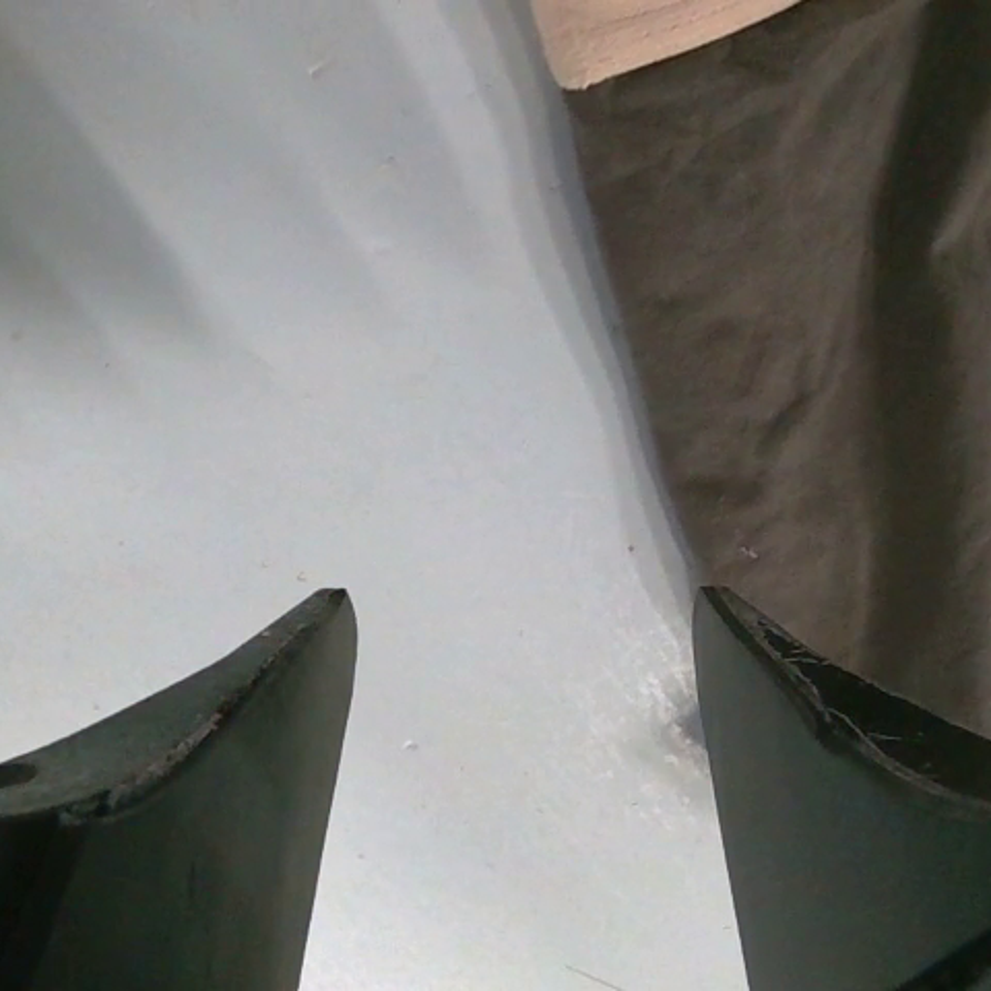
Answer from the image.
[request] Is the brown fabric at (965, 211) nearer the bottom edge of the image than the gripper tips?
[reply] no
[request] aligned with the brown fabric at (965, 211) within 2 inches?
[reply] no
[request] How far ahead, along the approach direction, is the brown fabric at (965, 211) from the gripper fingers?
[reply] 9.2 centimeters
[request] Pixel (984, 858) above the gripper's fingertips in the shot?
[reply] no
